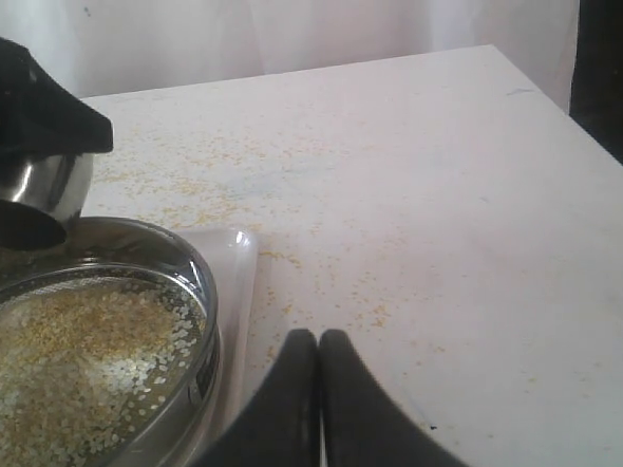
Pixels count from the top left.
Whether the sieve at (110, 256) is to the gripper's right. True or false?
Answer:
False
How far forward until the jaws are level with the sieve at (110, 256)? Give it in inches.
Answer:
Still 9.4in.
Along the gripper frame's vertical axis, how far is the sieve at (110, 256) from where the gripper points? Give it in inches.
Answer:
You'd move 2.8in down.
